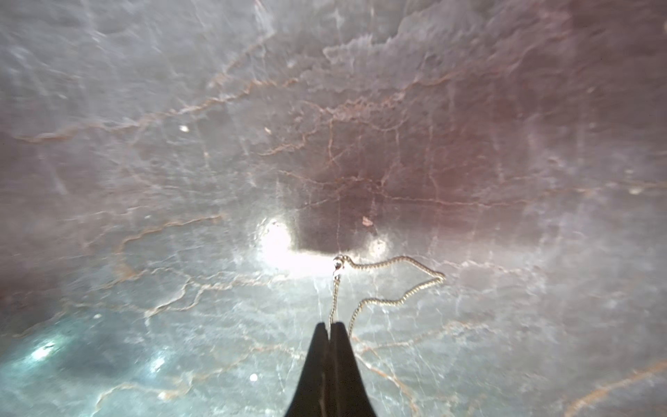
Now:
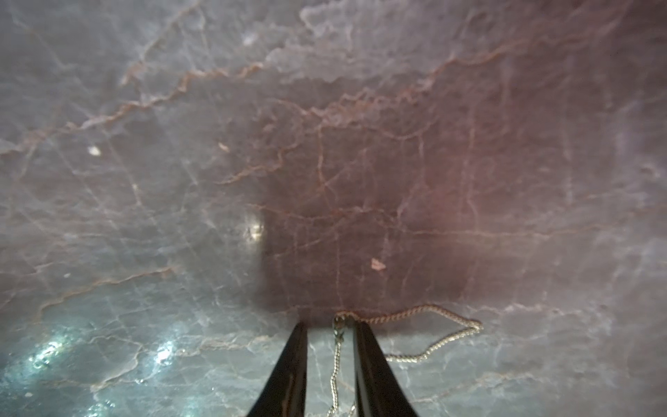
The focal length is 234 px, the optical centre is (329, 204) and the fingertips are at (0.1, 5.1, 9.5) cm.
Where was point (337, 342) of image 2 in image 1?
[335, 284]
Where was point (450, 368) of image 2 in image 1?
[422, 314]
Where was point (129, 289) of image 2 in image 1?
[188, 230]
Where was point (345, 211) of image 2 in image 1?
[345, 179]
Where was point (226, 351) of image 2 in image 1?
[251, 287]
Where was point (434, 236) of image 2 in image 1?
[407, 201]
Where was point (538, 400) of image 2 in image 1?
[494, 351]
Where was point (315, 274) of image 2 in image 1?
[322, 226]
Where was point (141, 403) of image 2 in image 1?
[181, 331]
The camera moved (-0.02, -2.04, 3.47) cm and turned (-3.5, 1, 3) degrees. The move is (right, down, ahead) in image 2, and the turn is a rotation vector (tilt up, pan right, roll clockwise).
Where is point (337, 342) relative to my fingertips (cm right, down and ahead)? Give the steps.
In image 1: (335, 284)
Lens distortion: small
Corrected for the turn = (335, 284) rotated by (3.5, -1, -3) degrees = (335, 268)
Shift in y = 268 - 342 = -74 px
Pixels from centre = 268 - 204 = 64 px
Depth = (focal length * move down - pixels from centre * move ahead) / shift = (234 * (-2.04) - 64 * 3.47) / (-74) = (-477.36 - 222.08) / (-74) = -699.44 / (-74) = 9.5 cm
Right of the camera: about 0.3 cm
Down from the camera: about 5.2 cm
From the fingertips = (right, down, depth) - fingertips = (0.3, 5.2, 9.5) - (0.1, 5.1, 9.5) = (0.2, 0.1, 0.0) cm
Between the fingers? yes
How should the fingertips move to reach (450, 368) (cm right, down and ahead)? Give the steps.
In image 1: (422, 314)
Lens distortion: small
Corrected for the turn = (422, 314) rotated by (3.5, -1, -3) degrees = (420, 292)
Shift in y = 292 - 368 = -76 px
Pixels from centre = 292 - 204 = 88 px
Depth = (focal length * move down - pixels from centre * move ahead) / shift = (234 * (-2.04) - 88 * 3.47) / (-76) = (-477.36 - 305.36) / (-76) = -782.72 / (-76) = 10.3 cm
Right of the camera: about 5.3 cm
Down from the camera: about 6.8 cm
From the fingertips = (right, down, depth) - fingertips = (5.3, 6.8, 10.3) - (0.1, 5.1, 9.5) = (5.2, 1.7, 0.8) cm
Between the fingers? no
